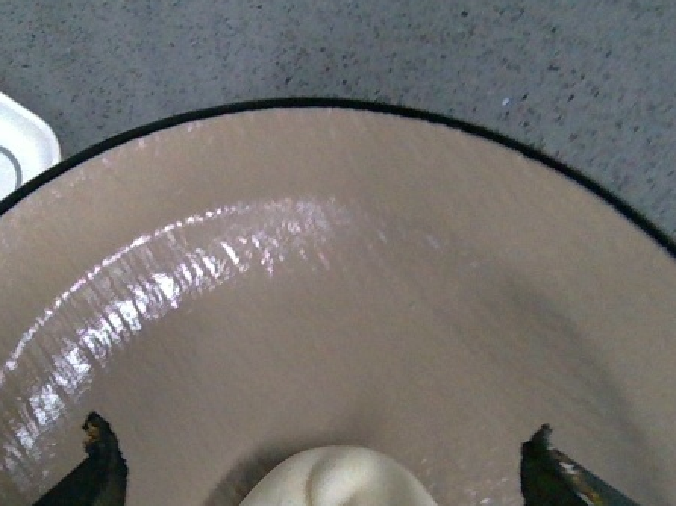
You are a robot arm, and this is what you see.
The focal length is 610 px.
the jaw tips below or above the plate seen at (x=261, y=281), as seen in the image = below
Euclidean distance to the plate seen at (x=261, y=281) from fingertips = 8.6 cm
